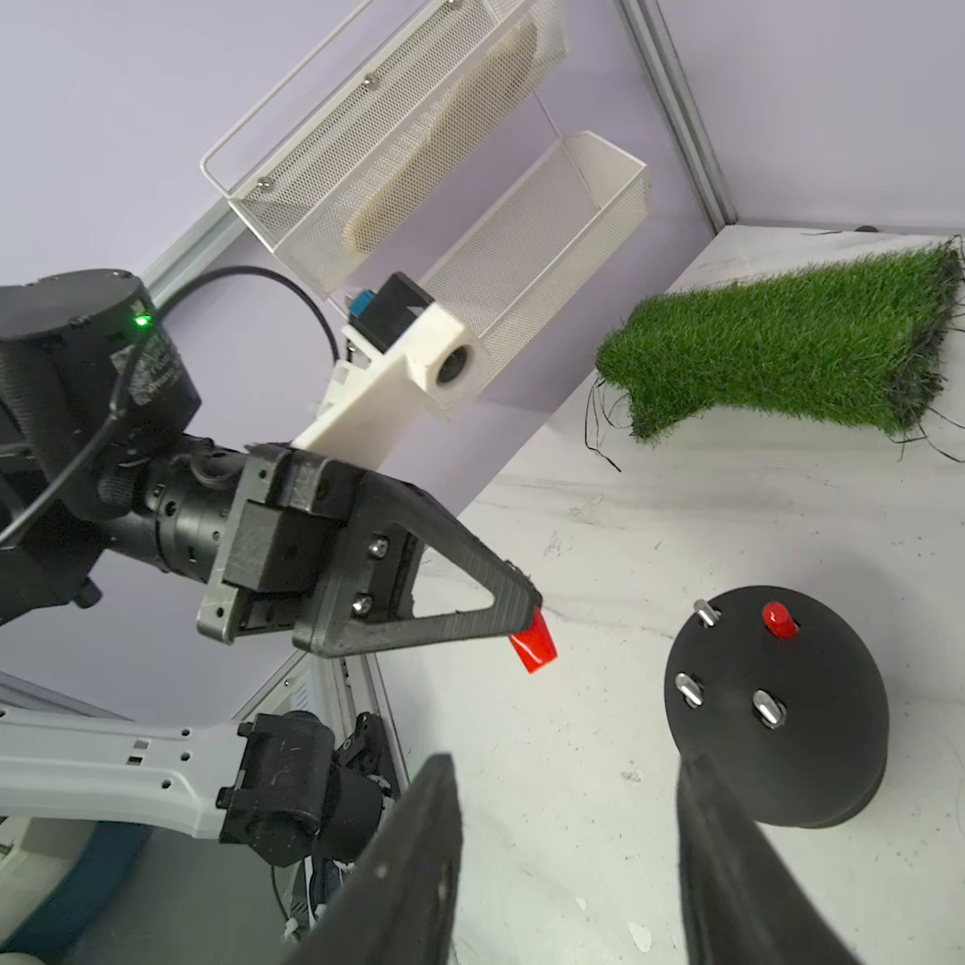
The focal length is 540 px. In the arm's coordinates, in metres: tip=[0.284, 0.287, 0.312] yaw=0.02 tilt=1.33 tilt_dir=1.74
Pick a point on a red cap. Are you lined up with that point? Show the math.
Red cap: pixel (533, 645)
Where the gripper would land if lowered vertically: below the image
Gap right in the image ≈ -0.053 m
Gap up in the image ≈ 0.074 m
Image right, in the arm's axes = (cos(yaw), sin(yaw)) = (cos(0.02), sin(0.02)) = (1.000, 0.020)
Image up, in the arm's axes = (-sin(yaw), cos(yaw)) = (-0.020, 1.000)
Move = gap right · image right + gap up · image up = -0.053 · (1.000, 0.020) + 0.074 · (-0.020, 1.000) = (-0.054, 0.073) m
Goal = tip + move = (0.284, 0.287) + (-0.054, 0.073) = (0.230, 0.360) m
Distance to move = √((-0.054)² + 0.073²) = 0.091 m
Lined up (within 0.02 m)? 0.091 ≥ 0.02, so no
